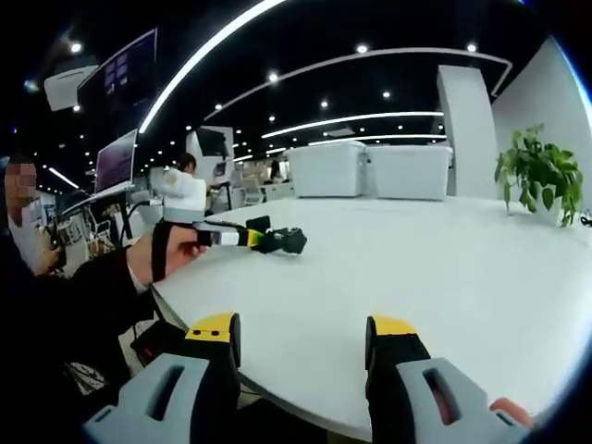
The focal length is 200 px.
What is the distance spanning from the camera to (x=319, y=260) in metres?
0.27

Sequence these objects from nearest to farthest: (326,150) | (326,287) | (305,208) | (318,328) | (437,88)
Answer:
(318,328)
(326,287)
(305,208)
(326,150)
(437,88)

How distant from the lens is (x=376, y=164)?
0.81 m

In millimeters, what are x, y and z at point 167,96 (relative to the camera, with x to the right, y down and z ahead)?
(-2264, -2089, 2116)

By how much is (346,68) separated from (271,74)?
1376mm

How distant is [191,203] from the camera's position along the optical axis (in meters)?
0.24

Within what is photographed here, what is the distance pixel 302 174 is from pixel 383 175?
433 millimetres

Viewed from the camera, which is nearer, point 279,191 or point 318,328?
point 318,328

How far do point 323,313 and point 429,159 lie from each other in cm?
80.4

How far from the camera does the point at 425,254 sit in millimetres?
241

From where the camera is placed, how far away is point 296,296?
18.6 centimetres

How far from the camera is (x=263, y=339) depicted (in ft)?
0.41

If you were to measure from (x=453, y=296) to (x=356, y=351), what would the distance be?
116 mm

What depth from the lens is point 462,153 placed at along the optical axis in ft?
6.26

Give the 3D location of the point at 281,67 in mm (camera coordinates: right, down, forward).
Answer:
(-397, -2708, 2580)

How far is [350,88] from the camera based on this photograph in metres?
3.41

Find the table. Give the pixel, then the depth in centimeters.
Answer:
(444,268), 19.3 centimeters

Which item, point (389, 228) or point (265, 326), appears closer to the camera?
point (265, 326)

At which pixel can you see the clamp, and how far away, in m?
(277, 240), 0.291 m
